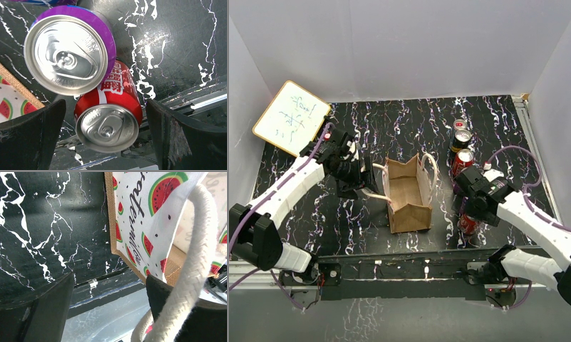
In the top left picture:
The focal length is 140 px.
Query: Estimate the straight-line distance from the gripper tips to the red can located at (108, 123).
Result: The gap is 4.2 cm.
